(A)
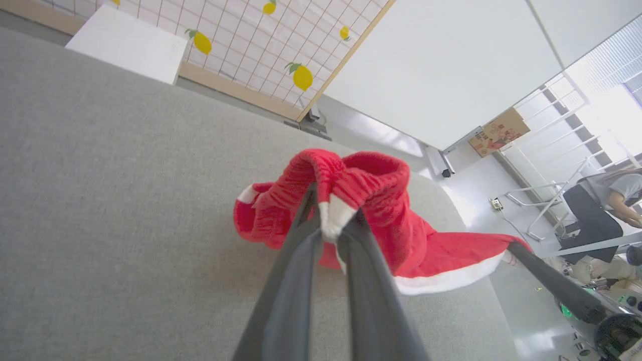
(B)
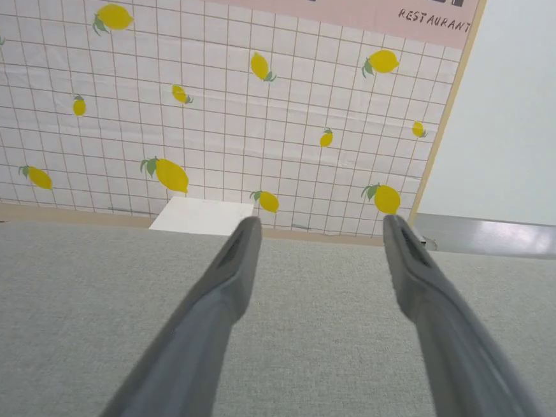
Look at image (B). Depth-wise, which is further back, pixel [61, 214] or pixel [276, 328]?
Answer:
Pixel [61, 214]
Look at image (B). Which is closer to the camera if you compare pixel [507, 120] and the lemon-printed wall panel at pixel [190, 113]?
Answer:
The lemon-printed wall panel at pixel [190, 113]
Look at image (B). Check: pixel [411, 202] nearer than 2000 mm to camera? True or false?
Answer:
True
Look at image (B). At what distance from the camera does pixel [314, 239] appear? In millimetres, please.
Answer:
About 922 mm
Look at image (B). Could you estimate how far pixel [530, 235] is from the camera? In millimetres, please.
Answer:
About 1101 mm
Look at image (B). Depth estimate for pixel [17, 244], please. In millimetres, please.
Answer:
About 323 mm
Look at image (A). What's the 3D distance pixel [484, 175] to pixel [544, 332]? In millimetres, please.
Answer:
About 1398 mm
